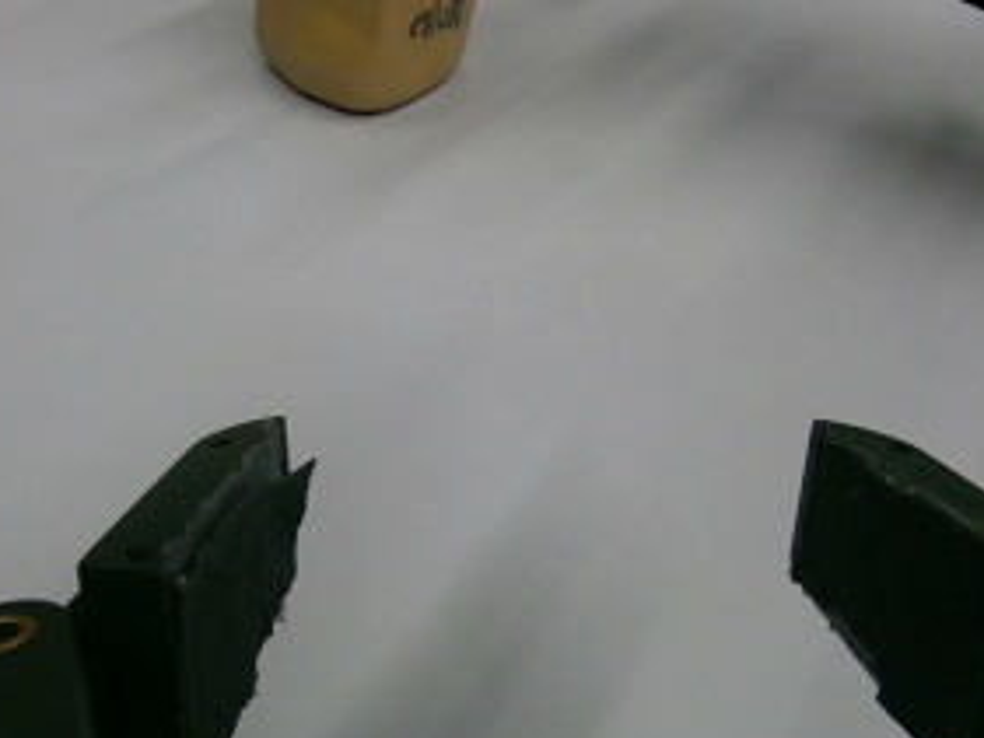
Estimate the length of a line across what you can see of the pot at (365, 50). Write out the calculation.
Real size ≈ 7.4 cm
Opposite edges: (264, 57), (460, 57)
Size in pixels = 460 - 264 = 196 px
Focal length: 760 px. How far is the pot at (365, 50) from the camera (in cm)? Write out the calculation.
Depth = focal length · real size / size in pixels = 760 · 7.4 / 196 = 28.7 cm
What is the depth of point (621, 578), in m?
0.195
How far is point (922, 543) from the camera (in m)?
0.079
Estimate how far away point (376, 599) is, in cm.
18.0
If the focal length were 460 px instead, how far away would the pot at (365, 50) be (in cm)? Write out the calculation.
Depth = focal length · real size / size in pixels = 460 · 7.4 / 196 = 17.4 cm
